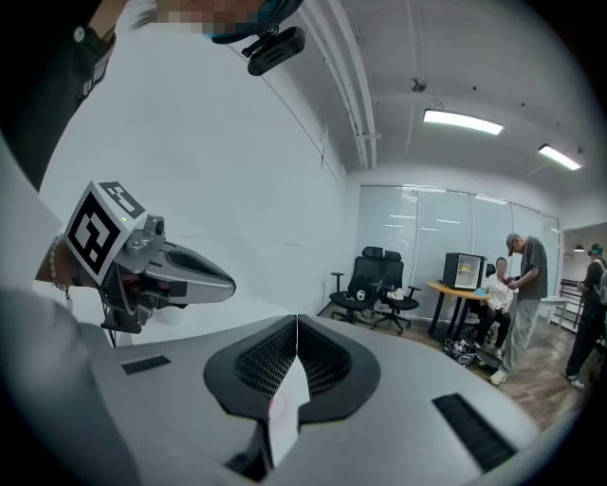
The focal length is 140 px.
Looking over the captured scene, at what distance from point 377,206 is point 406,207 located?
524 millimetres

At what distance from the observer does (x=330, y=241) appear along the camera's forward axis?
2018mm

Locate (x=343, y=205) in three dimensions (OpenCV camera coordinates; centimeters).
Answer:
(72.5, -69.1, 248.2)

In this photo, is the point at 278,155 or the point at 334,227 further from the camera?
the point at 334,227

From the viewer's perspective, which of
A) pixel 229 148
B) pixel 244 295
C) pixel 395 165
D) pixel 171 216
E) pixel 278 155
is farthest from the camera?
pixel 395 165

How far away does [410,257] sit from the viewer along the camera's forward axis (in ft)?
6.91

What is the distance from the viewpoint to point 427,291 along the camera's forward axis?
192.7cm

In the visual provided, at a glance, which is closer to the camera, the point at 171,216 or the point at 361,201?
the point at 171,216

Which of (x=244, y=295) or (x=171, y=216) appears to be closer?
(x=171, y=216)

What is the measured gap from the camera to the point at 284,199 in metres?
1.03

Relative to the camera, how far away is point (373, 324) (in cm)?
185.1

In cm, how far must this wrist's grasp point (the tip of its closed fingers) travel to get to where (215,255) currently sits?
65.4

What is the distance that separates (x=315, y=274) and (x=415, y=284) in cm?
183.8

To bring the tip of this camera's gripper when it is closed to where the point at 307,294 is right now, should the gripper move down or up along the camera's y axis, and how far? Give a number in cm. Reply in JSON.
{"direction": "down", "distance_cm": 52.7}

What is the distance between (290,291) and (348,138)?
2912 millimetres

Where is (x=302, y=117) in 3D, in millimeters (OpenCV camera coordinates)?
(-14, -1159, 1060)

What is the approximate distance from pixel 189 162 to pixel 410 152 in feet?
10.70

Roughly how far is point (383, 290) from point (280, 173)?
2070mm

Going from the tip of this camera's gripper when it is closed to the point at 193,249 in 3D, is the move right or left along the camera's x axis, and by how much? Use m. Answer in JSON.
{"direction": "left", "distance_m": 0.460}

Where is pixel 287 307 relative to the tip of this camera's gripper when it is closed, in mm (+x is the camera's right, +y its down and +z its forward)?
(-134, 515, 1113)

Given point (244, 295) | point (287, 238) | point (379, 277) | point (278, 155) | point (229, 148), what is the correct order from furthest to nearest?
point (379, 277), point (287, 238), point (278, 155), point (244, 295), point (229, 148)

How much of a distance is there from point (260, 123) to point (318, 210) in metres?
1.01

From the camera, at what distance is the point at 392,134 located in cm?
216.9

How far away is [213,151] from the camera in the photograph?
1.734 feet

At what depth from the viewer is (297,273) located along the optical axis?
1.31 meters

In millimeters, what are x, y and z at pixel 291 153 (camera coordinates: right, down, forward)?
(-95, -719, 1026)

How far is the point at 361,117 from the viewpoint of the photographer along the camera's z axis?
1338 mm
